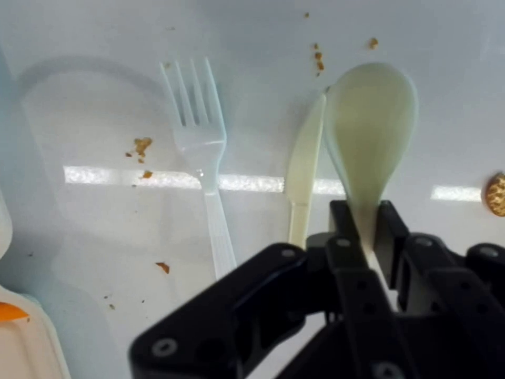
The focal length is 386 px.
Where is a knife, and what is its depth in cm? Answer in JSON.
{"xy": [304, 162], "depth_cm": 22.3}
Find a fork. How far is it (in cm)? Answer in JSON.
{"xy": [203, 140], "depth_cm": 20.3}
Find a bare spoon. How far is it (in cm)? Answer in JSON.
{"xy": [372, 116], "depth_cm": 15.8}
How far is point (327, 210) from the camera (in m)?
0.238
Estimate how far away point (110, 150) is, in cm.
20.0
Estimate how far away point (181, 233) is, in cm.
22.3
